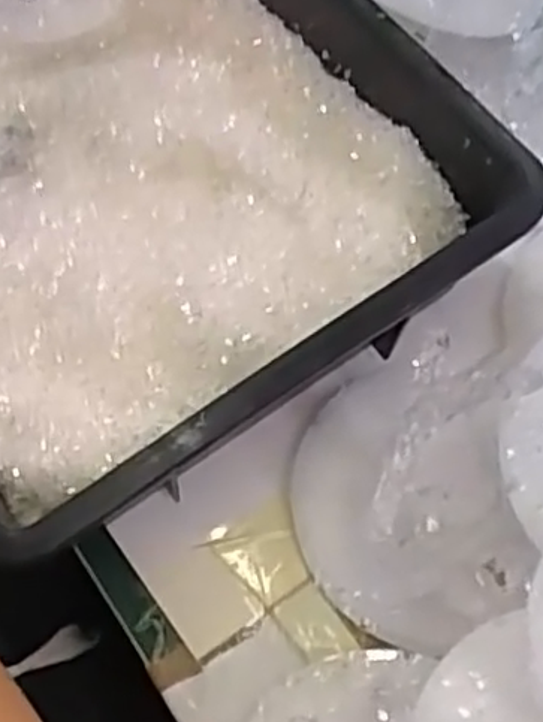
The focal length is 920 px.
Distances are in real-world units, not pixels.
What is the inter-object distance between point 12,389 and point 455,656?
0.677 feet

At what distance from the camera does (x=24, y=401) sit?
0.383 metres

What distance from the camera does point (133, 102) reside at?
0.452 m

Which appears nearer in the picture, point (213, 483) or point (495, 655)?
point (495, 655)

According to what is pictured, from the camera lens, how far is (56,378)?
39.2 cm

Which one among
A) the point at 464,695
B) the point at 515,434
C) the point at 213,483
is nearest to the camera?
the point at 464,695

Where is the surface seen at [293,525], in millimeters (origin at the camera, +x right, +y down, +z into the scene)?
(9, 75, 426)

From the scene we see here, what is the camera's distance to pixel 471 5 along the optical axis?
46.0 centimetres

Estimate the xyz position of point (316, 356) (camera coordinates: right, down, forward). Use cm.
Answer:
(1.7, -0.2, 37.0)

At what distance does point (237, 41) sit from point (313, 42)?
0.127 ft

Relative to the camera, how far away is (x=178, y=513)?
42.8 centimetres

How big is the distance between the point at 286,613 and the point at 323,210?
0.184 metres

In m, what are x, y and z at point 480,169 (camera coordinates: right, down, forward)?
(0.087, -0.081, 0.406)

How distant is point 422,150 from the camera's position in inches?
16.97

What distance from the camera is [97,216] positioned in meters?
0.424

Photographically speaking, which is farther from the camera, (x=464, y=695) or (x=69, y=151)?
(x=69, y=151)

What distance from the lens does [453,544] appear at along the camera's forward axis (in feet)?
1.349

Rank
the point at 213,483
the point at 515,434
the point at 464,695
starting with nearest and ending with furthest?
the point at 464,695 < the point at 515,434 < the point at 213,483

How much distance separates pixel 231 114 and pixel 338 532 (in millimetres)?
205

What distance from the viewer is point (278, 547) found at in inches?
16.68

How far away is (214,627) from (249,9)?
1.009 ft

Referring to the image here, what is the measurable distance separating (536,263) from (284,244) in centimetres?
13.5

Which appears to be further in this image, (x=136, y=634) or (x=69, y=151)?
(x=69, y=151)
